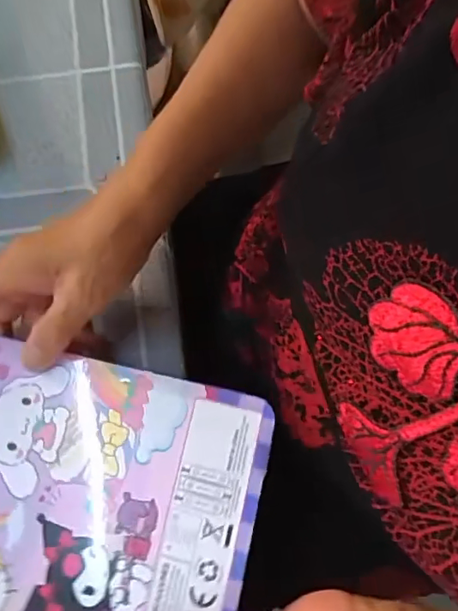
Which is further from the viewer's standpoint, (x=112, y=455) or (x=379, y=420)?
(x=112, y=455)

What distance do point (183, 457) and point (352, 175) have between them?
0.171 metres

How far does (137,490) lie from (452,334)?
18.0cm

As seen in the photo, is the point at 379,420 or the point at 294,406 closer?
the point at 379,420

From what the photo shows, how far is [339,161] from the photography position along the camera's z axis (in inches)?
9.07

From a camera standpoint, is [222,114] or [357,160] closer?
[357,160]

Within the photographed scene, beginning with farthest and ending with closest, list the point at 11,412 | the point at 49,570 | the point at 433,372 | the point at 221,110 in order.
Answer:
the point at 221,110, the point at 11,412, the point at 49,570, the point at 433,372

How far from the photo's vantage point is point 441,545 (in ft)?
0.716

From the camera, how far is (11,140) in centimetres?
39.2

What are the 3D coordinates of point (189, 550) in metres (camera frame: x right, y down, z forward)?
(-0.022, 0.132, 0.269)

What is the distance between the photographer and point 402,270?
21.3 centimetres

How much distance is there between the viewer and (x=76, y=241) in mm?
276

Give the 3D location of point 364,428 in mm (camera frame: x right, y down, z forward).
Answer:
(60, 56, 238)

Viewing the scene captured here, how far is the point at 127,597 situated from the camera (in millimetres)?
263

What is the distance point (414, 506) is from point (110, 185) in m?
0.218

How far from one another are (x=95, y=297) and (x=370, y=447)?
160mm

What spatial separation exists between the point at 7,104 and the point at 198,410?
297 millimetres

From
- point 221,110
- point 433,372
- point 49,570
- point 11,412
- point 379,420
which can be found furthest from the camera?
point 221,110

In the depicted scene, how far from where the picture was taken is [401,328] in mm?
213

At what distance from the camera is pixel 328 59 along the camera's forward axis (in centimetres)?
28.8

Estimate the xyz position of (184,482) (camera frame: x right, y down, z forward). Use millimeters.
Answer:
(-26, 98, 279)

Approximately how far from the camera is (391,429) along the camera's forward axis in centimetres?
22.5
